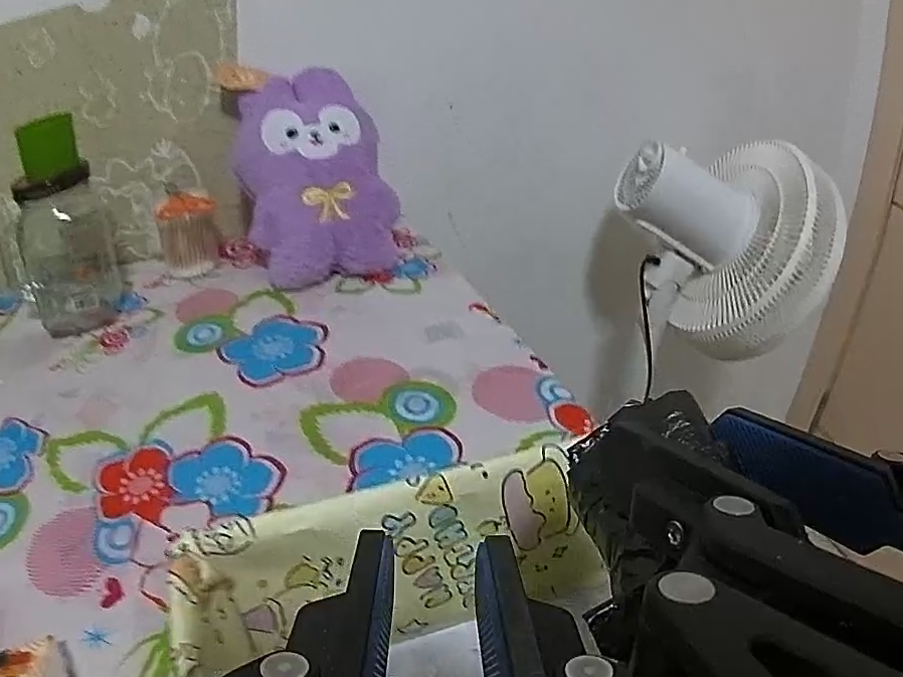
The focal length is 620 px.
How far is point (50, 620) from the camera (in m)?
0.255
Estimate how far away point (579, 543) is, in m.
0.239
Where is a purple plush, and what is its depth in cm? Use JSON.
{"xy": [315, 181], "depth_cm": 50.3}
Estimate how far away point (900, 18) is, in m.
0.675
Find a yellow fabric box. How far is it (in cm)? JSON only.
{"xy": [421, 543], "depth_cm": 21.0}
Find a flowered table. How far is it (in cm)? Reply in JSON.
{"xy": [181, 380], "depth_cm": 41.8}
